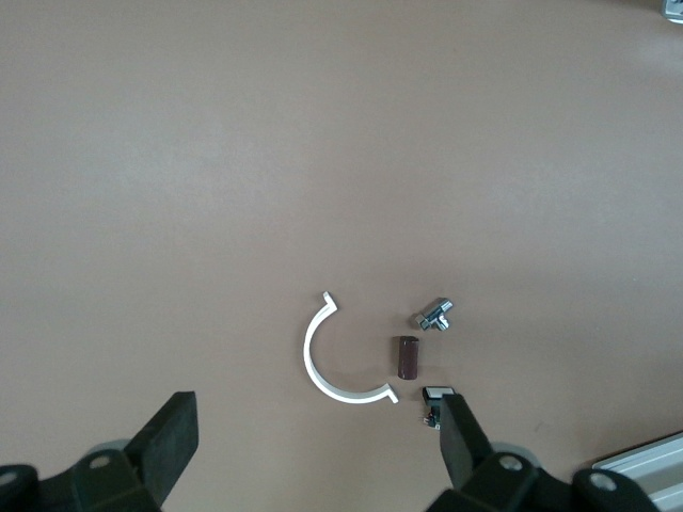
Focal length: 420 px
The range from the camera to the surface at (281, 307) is 62.8 cm.
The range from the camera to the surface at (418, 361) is 64.8 cm.
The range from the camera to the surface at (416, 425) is 65.9 cm.
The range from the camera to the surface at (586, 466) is 68.2 cm.
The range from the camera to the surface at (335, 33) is 58.7 cm.
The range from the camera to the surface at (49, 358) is 62.0 cm.
